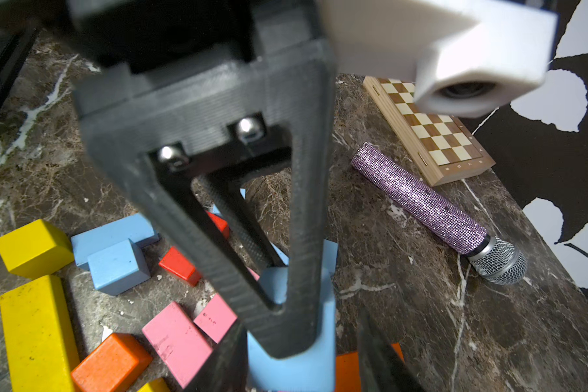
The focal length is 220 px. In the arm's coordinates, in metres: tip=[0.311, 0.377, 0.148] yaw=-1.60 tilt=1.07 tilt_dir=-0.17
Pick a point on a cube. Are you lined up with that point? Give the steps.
Cube: at (111, 368)
Spot straight below the gripper: (301, 326)
Gap right in the picture ≈ -0.106 m
Gap up in the picture ≈ -0.017 m
Picture right, in the arm's axes = (cos(yaw), sin(yaw)) = (cos(-1.60), sin(-1.60)) = (-0.029, -1.000)
Picture up, in the arm's axes = (-sin(yaw), cos(yaw)) = (1.000, -0.029)
Move = gap right * picture right + gap up * picture up = -0.106 * (-0.029, -1.000) + (-0.017) * (1.000, -0.029) = (-0.014, 0.106) m
Goal = tip + move = (0.311, 0.377) + (-0.014, 0.106) = (0.297, 0.483) m
Distance to move = sqrt((-0.014)^2 + 0.106^2) = 0.107 m
Lined up (within 0.02 m)? 0.107 >= 0.02, so no
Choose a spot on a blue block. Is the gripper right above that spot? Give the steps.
Blue block: at (118, 267)
Spot straight below the gripper: (301, 326)
Gap right in the picture ≈ -0.126 m
Gap up in the picture ≈ 0.044 m
Picture right, in the arm's axes = (cos(yaw), sin(yaw)) = (cos(-1.60), sin(-1.60)) = (-0.029, -1.000)
Picture up, in the arm's axes = (-sin(yaw), cos(yaw)) = (1.000, -0.029)
Move = gap right * picture right + gap up * picture up = -0.126 * (-0.029, -1.000) + 0.044 * (1.000, -0.029) = (0.048, 0.125) m
Goal = tip + move = (0.311, 0.377) + (0.048, 0.125) = (0.359, 0.502) m
Distance to move = sqrt(0.048^2 + 0.125^2) = 0.134 m
Lined up (within 0.02 m)? 0.134 >= 0.02, so no
